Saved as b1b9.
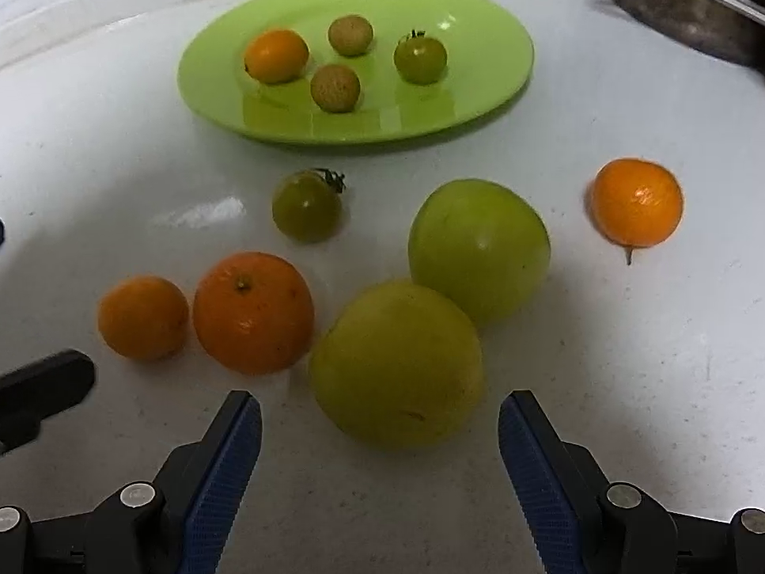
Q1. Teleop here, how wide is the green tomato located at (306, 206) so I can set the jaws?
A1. 2.9 centimeters

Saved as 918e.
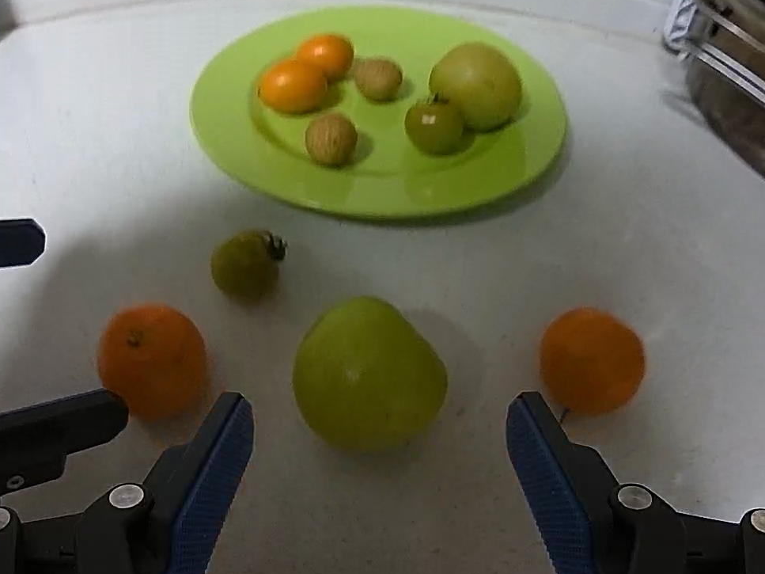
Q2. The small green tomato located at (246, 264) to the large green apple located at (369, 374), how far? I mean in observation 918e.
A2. 7.6 centimeters

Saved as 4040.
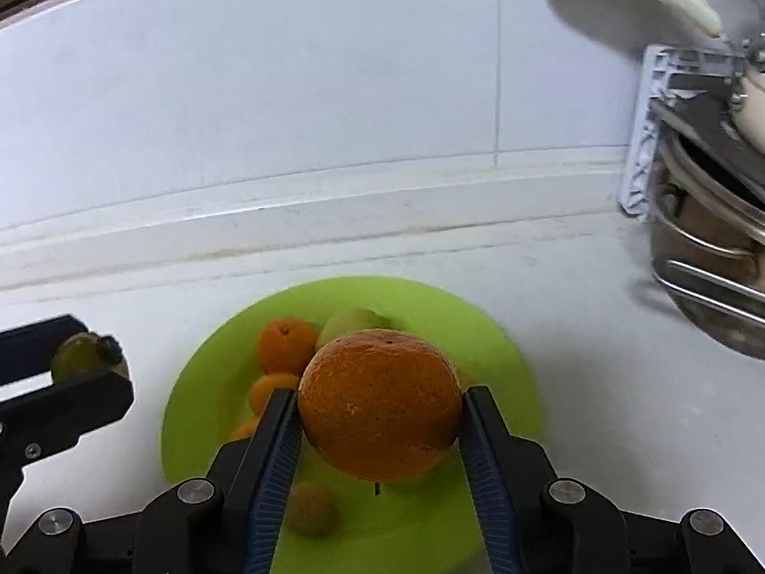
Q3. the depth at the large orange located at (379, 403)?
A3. The camera is 10.6 centimeters from the large orange located at (379, 403).

